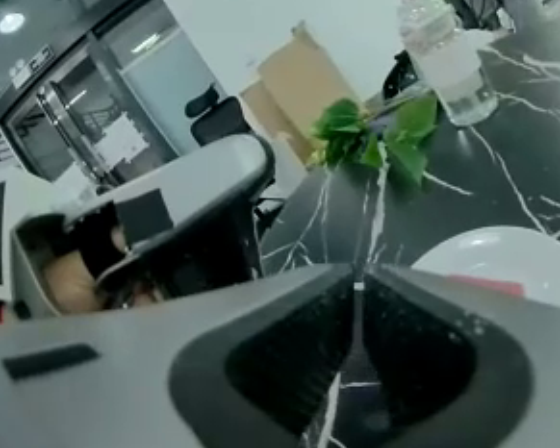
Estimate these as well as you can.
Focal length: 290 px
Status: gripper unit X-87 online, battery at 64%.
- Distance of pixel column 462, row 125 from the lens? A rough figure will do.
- The distance between the lens and pixel column 462, row 125 is 0.3 m.
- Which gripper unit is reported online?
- X-87
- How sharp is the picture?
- Rather soft and slightly blurry.
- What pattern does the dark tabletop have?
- White, marble-like veins.
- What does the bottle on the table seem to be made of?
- It seems to be made of clear plastic.
